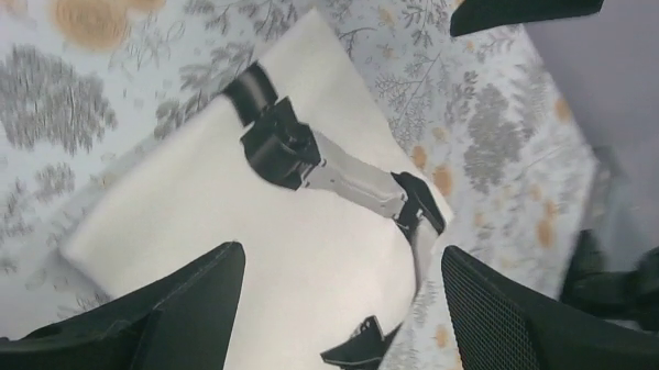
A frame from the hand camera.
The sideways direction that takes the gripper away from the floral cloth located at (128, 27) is right.
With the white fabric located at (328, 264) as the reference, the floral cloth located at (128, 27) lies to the left in the picture.
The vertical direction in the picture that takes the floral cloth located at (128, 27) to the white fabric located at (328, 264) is down.
